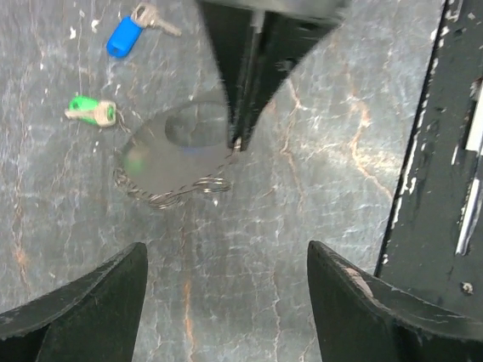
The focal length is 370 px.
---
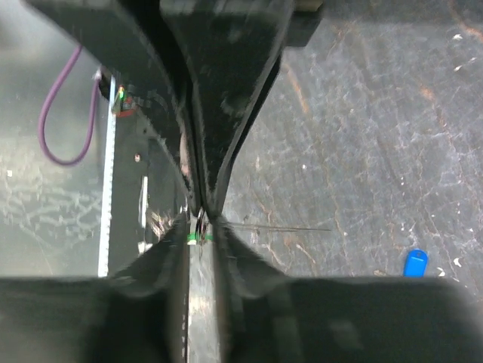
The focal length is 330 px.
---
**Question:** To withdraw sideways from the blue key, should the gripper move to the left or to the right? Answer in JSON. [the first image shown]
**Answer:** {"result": "right"}

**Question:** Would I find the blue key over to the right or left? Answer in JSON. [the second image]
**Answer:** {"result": "right"}

